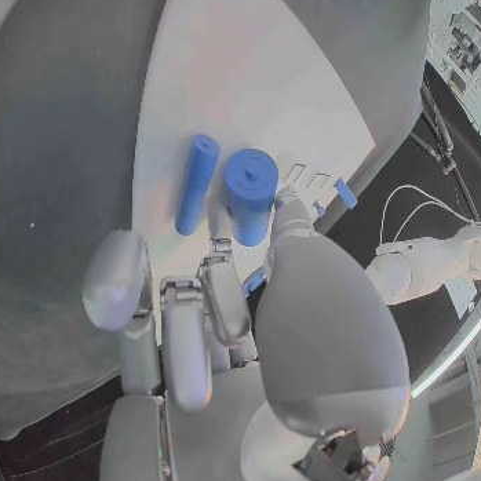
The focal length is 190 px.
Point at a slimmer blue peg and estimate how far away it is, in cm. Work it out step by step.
Pixel: (195, 183)
Opposite edges: (182, 235), (209, 136)
Span in pixels = sqrt((209 - 182)**2 + (235 - 136)**2) = 103 px
True span ~ 4.9 cm
Distance = focal length * true span / span in pixels = 190 * 4.9 / 103 = 9.0 cm
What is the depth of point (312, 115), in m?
0.12
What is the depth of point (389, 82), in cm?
15.7
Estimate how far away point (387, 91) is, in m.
0.17
